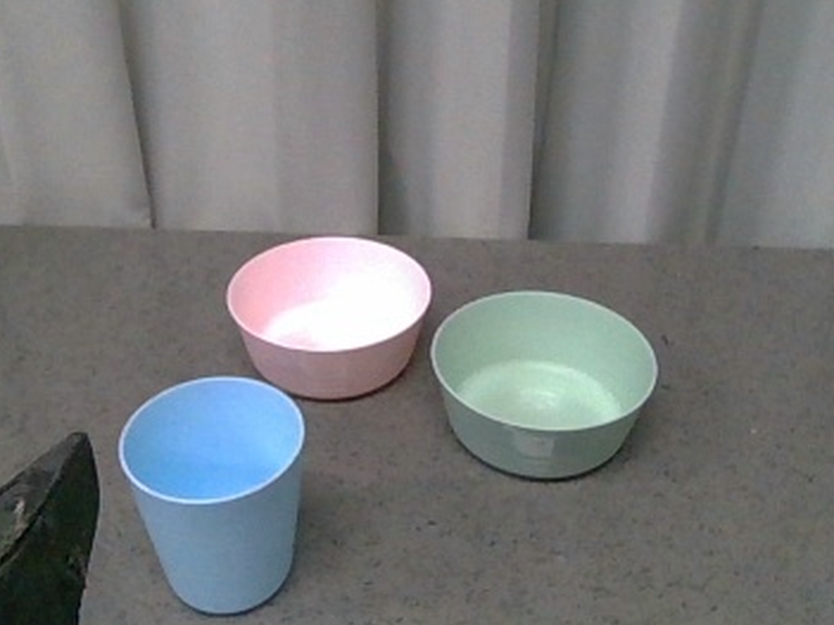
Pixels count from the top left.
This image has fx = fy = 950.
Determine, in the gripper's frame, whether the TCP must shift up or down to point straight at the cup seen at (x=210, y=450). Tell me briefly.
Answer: Go down.
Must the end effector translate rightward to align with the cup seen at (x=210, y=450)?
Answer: No.
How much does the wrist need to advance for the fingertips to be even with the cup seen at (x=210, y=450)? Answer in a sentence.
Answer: Moving straight along its axis, the tool tip reaches the level of the cup seen at (x=210, y=450) after 0.260m.
